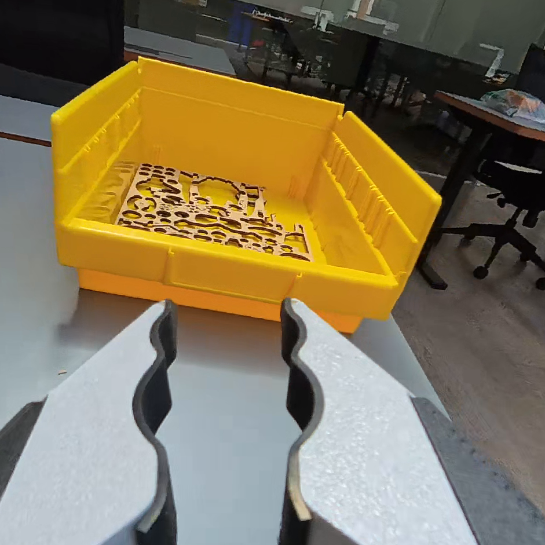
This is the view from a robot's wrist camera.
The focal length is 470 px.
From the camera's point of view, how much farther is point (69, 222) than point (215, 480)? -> Something like 0.064 m.
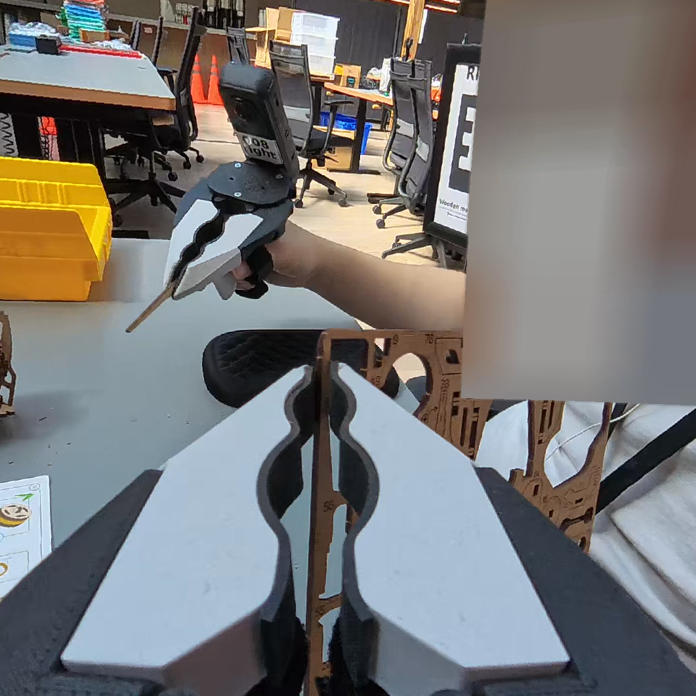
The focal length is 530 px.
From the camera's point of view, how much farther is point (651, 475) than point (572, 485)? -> Something like 0.160 m.
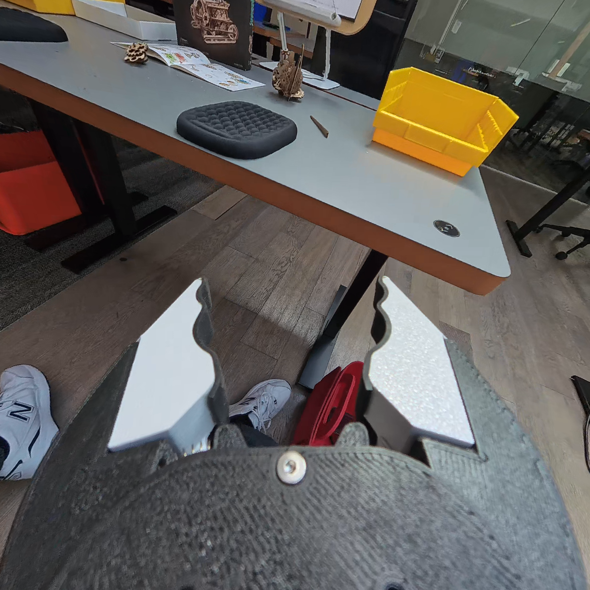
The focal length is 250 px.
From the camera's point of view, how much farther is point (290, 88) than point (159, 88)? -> Something like 0.102 m.
